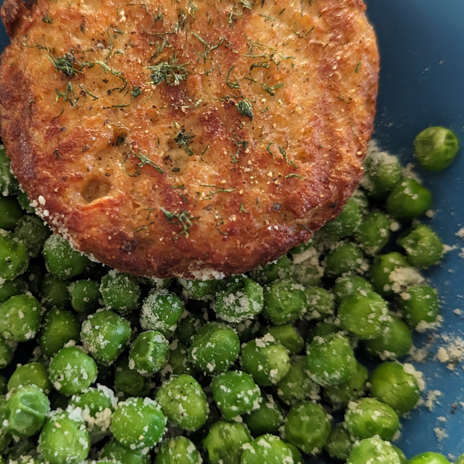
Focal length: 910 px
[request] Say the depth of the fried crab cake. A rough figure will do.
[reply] roughly 162mm
